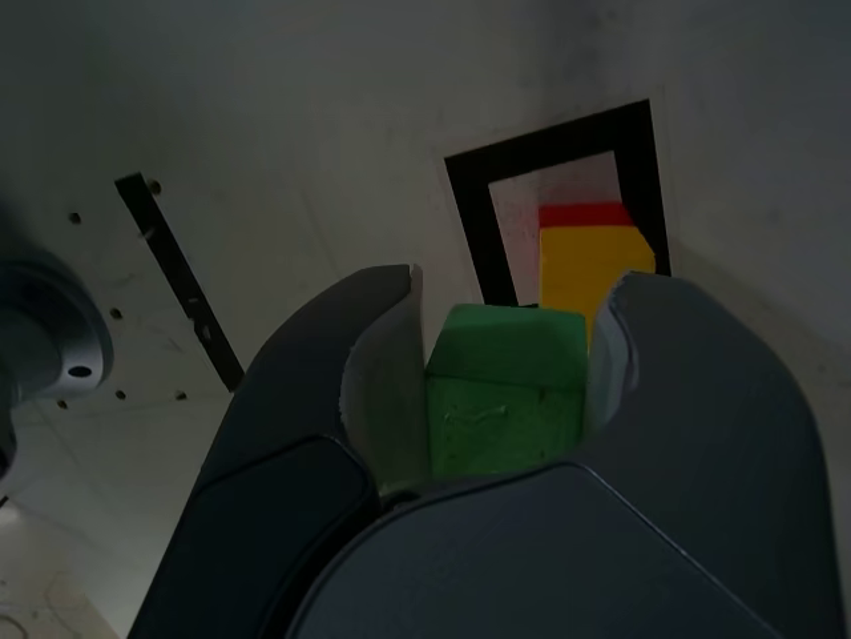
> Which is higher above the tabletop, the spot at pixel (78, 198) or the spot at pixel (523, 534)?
the spot at pixel (523, 534)
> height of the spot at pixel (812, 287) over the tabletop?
0.0 centimetres
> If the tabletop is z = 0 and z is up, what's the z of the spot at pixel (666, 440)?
21.4 centimetres
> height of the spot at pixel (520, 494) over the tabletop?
22.3 centimetres
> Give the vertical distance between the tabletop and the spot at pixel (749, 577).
23.0 centimetres
